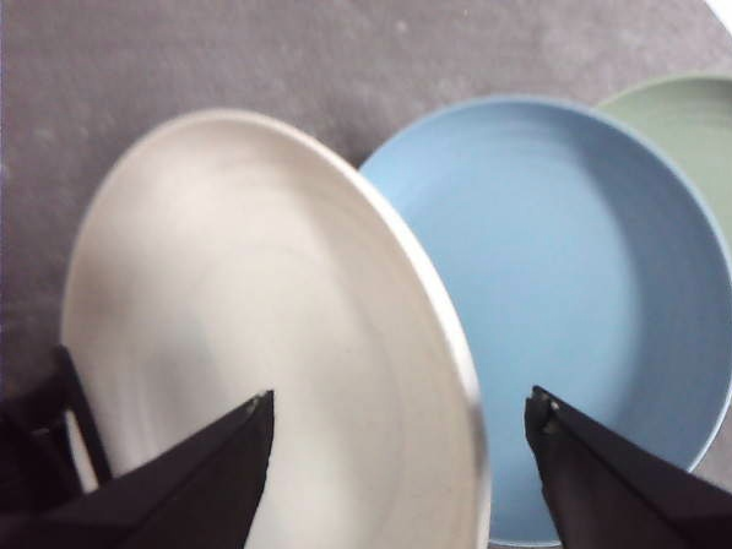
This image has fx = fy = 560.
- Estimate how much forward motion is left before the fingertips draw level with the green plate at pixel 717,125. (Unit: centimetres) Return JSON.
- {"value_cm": 23.3}
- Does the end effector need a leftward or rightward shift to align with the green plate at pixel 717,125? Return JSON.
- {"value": "right"}
